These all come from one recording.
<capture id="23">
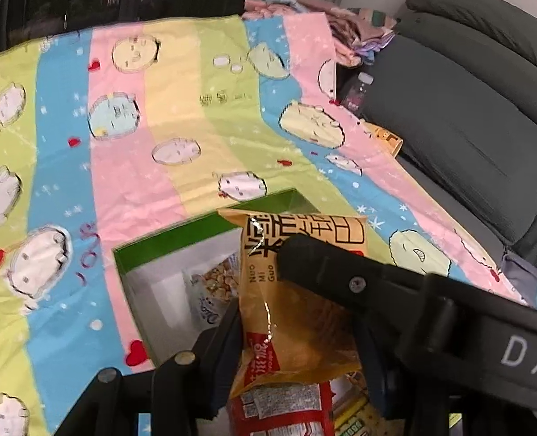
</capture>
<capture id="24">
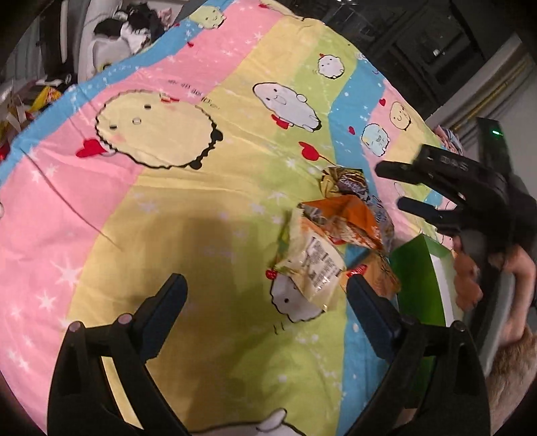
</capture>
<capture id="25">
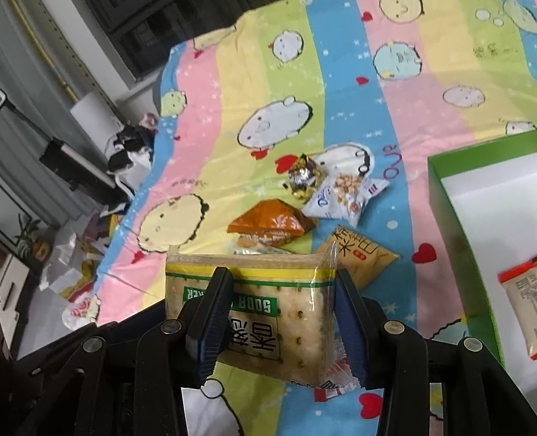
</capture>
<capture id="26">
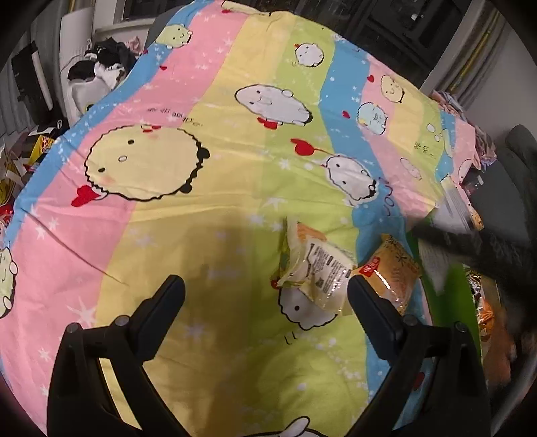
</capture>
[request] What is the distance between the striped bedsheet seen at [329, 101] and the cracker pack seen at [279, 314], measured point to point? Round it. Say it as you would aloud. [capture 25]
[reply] Fifty centimetres.
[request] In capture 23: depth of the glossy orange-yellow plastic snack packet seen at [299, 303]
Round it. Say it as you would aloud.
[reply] Eleven centimetres.
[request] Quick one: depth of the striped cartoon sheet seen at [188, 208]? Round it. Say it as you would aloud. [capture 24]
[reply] Seventeen centimetres.
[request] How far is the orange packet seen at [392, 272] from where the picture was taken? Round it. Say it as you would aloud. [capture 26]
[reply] Nineteen centimetres.
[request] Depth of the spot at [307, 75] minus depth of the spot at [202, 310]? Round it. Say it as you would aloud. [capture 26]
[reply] Twenty-seven centimetres.
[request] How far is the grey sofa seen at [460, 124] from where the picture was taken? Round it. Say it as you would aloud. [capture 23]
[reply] Fifty-five centimetres.
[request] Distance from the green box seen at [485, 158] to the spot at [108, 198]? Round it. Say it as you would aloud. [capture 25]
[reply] One hundred fifty-eight centimetres.
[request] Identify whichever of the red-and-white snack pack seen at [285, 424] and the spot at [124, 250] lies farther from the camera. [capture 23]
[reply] The spot at [124, 250].
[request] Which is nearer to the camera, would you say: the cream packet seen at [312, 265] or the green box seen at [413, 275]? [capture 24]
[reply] The cream packet.
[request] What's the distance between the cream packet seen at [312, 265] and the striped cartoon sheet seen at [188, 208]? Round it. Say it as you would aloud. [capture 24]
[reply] Twelve centimetres.
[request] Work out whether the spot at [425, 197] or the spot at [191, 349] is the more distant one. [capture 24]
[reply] The spot at [425, 197].
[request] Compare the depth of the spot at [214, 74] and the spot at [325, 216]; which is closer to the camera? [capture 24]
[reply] The spot at [325, 216].
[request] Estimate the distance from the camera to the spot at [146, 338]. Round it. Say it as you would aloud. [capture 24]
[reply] Six centimetres.
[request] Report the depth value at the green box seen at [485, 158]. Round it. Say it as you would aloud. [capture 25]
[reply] Twenty-two centimetres.
